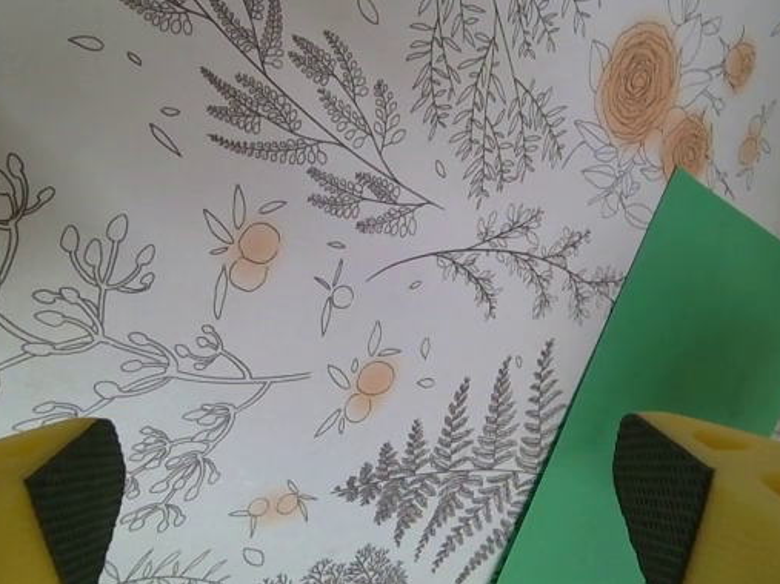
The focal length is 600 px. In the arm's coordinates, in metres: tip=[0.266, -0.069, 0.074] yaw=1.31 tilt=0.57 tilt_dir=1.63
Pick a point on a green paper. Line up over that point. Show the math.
Green paper: at (717, 317)
Spot straight below the gripper: (230, 304)
Offset right in the image ≈ 0.218 m
Offset up in the image ≈ -0.058 m
Image right, in the arm's axes = (cos(yaw), sin(yaw)) = (cos(1.31), sin(1.31)) = (0.258, 0.966)
Image up, in the arm's axes = (-sin(yaw), cos(yaw)) = (-0.966, 0.258)
Move = offset right × image right + offset up × image up = 0.218 × (0.258, 0.966) + (-0.058) × (-0.966, 0.258) = (0.112, 0.196) m
Target = tip + move = (0.266, -0.069) + (0.112, 0.196) = (0.378, 0.127) m
Distance to move = √(0.112² + 0.196²) = 0.226 m
Lined up before the move (within 0.02 m)? 0.226 ≥ 0.02, so no
